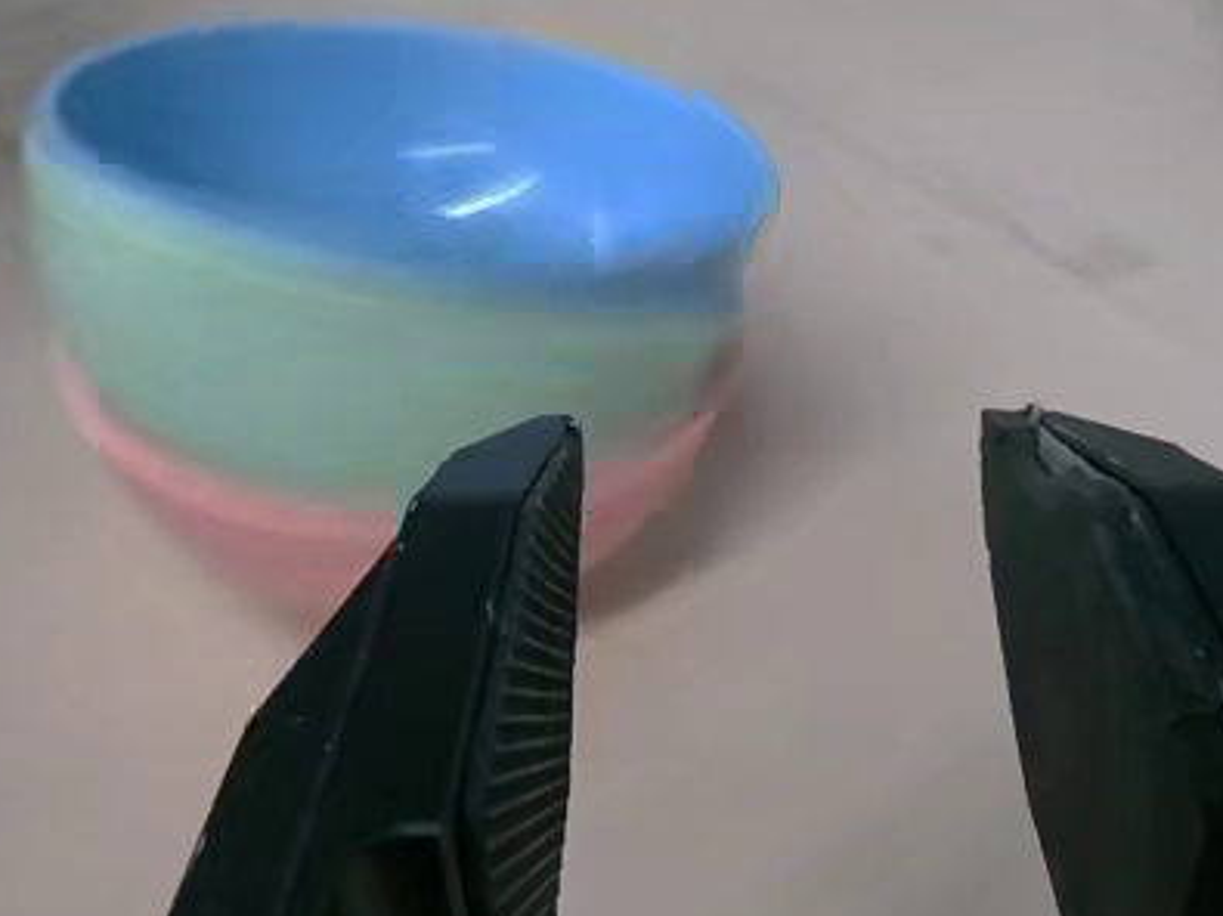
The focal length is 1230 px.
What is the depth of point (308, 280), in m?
0.178
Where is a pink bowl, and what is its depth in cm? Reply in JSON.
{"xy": [304, 552], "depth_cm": 20.1}
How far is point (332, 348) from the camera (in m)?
0.182
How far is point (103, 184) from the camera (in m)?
0.187
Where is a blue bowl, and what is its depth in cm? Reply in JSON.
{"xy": [478, 159], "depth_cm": 28.6}
